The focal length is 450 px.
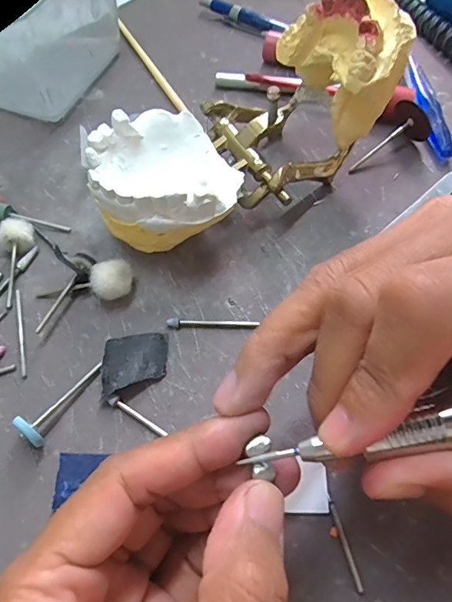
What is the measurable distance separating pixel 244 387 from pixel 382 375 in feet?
0.125

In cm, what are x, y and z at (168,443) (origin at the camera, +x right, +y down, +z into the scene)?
(-1.6, 4.0, 12.4)

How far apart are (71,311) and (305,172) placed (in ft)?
0.433

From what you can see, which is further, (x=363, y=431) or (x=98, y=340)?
(x=98, y=340)

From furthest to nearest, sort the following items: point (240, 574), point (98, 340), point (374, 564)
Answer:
point (98, 340)
point (374, 564)
point (240, 574)

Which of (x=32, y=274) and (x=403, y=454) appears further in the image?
(x=32, y=274)

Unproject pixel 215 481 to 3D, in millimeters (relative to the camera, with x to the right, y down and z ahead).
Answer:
(-3, 54, 132)

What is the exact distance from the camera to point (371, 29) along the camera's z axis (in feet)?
0.608

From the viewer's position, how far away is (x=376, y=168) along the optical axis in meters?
0.252

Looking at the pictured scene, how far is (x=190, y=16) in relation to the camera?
32.5 cm

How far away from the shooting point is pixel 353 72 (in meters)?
0.192

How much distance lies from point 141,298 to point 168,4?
9.76 inches

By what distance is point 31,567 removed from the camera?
107mm

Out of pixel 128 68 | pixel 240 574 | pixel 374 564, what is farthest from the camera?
pixel 128 68

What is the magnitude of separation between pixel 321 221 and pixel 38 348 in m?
0.152

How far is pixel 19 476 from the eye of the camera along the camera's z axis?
172 mm

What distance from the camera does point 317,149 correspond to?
0.259 metres

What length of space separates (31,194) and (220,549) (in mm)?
208

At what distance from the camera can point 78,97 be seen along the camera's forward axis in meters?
0.276

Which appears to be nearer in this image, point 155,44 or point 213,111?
point 213,111

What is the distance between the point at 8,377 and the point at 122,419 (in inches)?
2.15

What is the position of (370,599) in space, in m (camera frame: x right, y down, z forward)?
(0.050, 0.104, 0.154)

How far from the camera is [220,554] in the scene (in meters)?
0.104
